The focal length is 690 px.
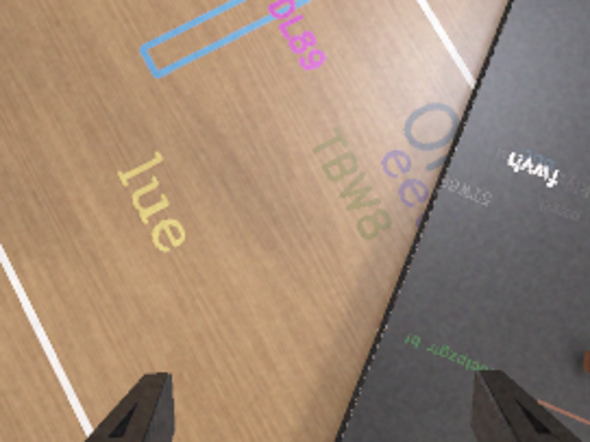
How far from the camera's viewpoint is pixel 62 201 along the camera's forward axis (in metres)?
0.202

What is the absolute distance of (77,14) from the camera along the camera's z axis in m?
0.212

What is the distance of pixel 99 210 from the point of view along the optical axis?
0.202 m

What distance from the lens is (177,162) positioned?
0.205 metres

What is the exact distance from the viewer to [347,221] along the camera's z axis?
204mm

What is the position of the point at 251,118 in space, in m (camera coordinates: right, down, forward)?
(-0.013, -0.031, 0.208)

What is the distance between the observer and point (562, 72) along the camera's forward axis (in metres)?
0.201

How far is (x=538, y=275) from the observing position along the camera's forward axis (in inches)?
7.52

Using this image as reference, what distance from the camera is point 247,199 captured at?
204 mm

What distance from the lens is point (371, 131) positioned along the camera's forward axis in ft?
0.686
